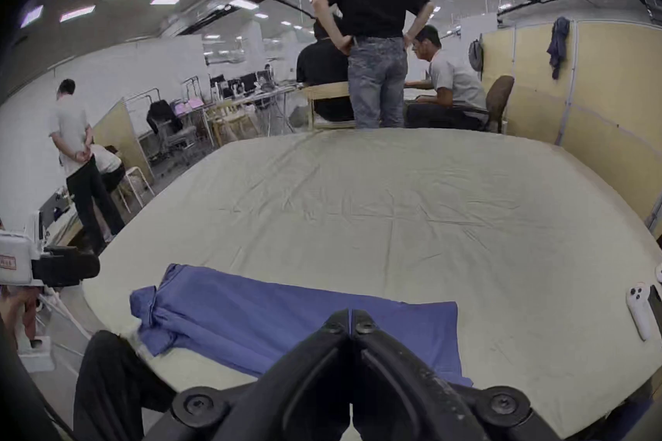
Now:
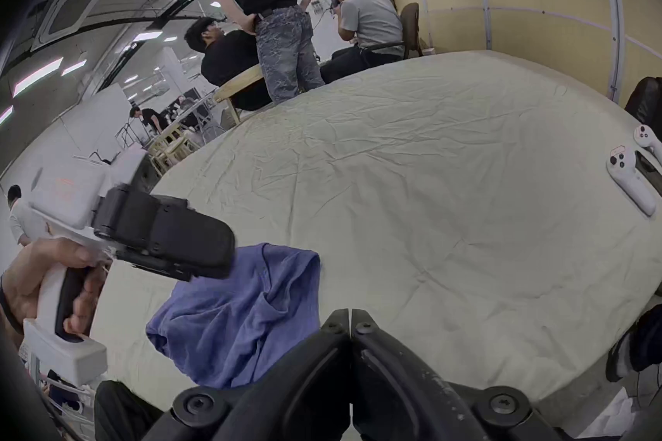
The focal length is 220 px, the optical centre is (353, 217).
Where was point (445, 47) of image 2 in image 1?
[518, 124]
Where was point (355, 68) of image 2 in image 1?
[438, 118]
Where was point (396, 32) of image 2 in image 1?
[482, 99]
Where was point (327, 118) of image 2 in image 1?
[418, 170]
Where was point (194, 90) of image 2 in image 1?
[268, 73]
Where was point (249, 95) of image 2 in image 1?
[331, 105]
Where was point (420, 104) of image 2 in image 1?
[503, 193]
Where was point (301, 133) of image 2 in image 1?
[392, 175]
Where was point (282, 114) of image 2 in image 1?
[365, 142]
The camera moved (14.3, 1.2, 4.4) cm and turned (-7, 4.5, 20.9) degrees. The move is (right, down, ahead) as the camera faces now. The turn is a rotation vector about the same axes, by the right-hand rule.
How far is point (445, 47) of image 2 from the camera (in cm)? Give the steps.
Same point in image 1: (518, 124)
Lens distortion: too large to triangulate
Estimated depth: about 158.3 cm
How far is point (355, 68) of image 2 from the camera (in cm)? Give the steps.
Same point in image 1: (438, 118)
Lens distortion: too large to triangulate
Estimated depth: about 122.6 cm
